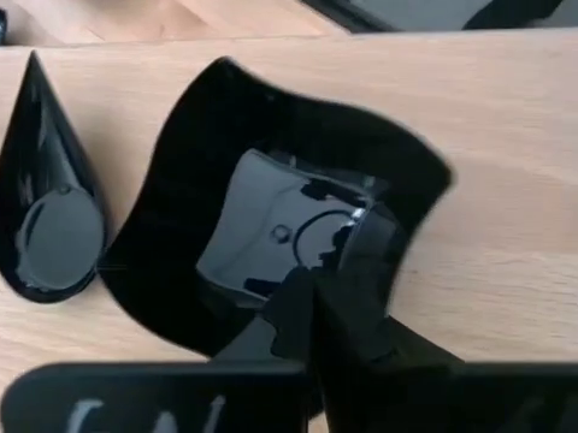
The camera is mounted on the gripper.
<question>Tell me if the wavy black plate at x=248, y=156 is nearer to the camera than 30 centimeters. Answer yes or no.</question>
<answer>yes</answer>
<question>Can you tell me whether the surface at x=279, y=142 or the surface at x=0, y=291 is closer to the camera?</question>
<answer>Comparing the surface at x=279, y=142 with the surface at x=0, y=291, the nearer to the camera is the surface at x=279, y=142.</answer>
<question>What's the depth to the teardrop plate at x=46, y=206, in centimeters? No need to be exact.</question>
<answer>The camera sees the teardrop plate at x=46, y=206 at a depth of 15 centimeters.</answer>
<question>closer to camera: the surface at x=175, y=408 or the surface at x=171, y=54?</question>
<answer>Of the two, the surface at x=175, y=408 and the surface at x=171, y=54, the one nearest the camera is the surface at x=175, y=408.</answer>
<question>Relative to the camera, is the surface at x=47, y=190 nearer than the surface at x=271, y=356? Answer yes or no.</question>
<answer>no</answer>
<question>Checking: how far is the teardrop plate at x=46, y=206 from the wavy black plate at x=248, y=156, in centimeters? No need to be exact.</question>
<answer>The straight-line distance between the teardrop plate at x=46, y=206 and the wavy black plate at x=248, y=156 is 9 centimeters.</answer>
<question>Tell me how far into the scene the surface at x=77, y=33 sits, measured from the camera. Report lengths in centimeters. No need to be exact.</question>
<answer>The camera sees the surface at x=77, y=33 at a depth of 36 centimeters.</answer>
